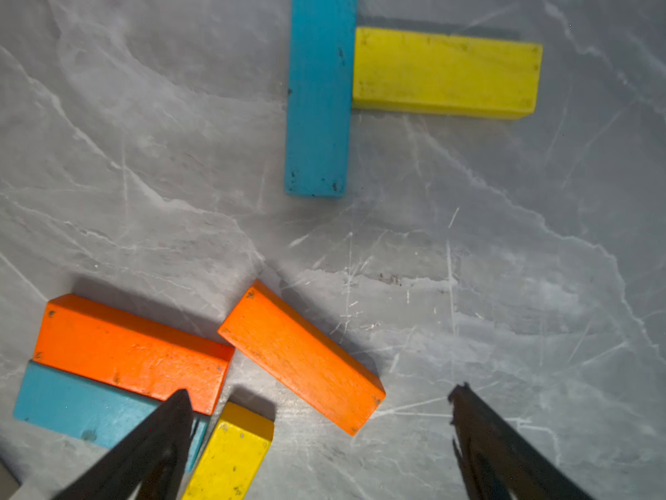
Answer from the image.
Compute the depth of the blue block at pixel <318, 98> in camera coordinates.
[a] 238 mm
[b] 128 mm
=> [b]
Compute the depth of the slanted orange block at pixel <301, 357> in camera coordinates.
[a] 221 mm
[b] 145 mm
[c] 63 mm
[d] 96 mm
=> [b]
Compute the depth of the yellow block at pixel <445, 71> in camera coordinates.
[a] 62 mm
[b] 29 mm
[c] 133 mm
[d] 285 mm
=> [c]
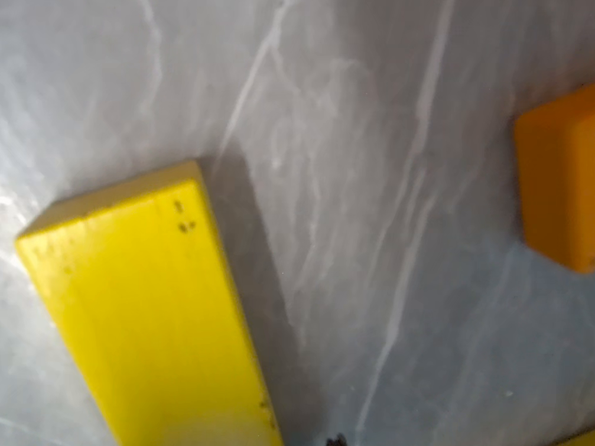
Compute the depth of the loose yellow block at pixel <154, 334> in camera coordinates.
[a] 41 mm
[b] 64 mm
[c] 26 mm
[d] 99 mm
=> [b]
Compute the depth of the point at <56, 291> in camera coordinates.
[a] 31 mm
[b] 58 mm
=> [b]
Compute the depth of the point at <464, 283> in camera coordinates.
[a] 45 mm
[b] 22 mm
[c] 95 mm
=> [c]
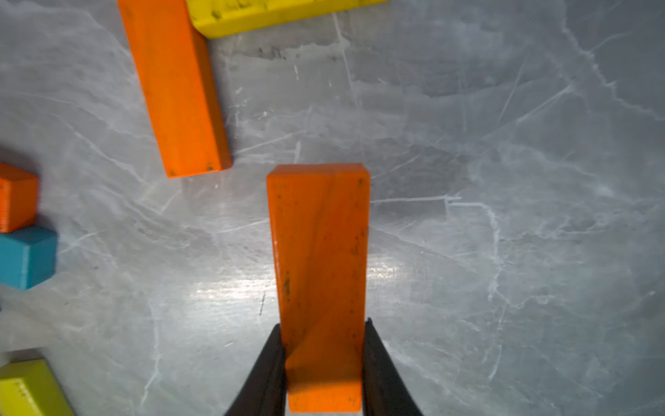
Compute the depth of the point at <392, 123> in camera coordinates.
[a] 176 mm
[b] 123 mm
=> [b]
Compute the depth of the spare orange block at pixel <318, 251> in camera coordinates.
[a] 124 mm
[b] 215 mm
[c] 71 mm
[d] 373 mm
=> [c]
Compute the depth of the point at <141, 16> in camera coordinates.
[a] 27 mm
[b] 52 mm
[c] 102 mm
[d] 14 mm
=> [c]
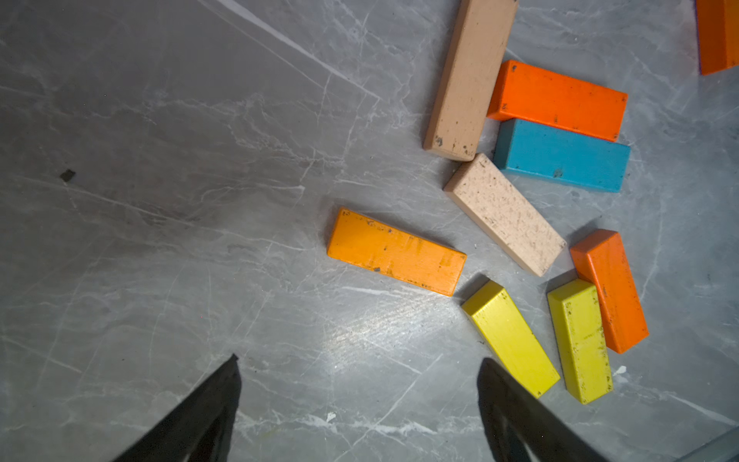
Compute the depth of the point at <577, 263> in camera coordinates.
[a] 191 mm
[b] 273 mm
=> [a]
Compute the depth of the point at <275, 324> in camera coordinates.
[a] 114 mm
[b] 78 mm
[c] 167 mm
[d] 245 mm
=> [c]
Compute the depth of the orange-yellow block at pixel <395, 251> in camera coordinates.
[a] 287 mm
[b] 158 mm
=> [b]
